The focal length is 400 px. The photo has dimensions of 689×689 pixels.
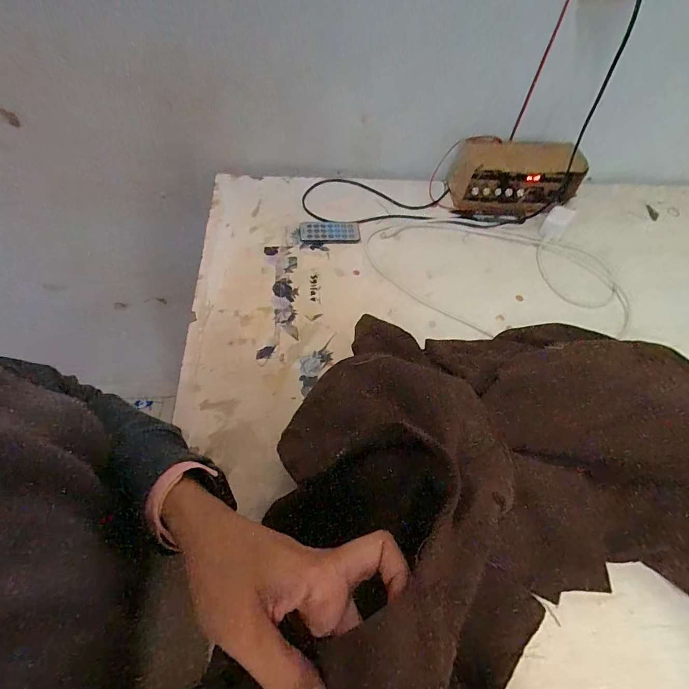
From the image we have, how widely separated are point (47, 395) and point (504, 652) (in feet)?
1.253

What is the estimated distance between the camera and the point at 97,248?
0.781 meters

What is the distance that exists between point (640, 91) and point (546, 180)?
0.160 m

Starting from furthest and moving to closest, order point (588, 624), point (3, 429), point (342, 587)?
point (588, 624) > point (3, 429) > point (342, 587)

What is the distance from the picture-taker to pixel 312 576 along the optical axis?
0.655 feet

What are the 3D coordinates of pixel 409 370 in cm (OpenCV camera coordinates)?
(5.9, 2.4, 36.0)

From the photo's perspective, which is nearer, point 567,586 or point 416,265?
point 567,586

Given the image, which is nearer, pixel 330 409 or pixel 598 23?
pixel 330 409

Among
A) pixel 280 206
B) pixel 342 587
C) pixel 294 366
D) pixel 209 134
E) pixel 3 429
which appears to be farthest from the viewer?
pixel 280 206

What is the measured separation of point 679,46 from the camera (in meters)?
0.515

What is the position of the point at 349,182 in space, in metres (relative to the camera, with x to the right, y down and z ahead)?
(0.009, -0.258, 0.634)

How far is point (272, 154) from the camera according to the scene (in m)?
0.566

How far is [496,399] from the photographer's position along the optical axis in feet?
1.205

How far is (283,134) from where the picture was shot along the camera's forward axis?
51.6 centimetres

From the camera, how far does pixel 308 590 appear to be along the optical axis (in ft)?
0.648

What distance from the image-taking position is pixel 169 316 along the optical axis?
907 millimetres

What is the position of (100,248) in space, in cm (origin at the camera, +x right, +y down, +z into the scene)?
(-47.8, -18.9, 78.0)

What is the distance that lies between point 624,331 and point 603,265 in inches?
4.69

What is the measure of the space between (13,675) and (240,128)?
540mm

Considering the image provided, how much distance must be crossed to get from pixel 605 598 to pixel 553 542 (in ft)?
0.203

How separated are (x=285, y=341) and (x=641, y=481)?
37.4 cm

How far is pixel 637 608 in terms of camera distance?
13.12 inches

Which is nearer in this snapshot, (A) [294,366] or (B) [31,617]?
(B) [31,617]
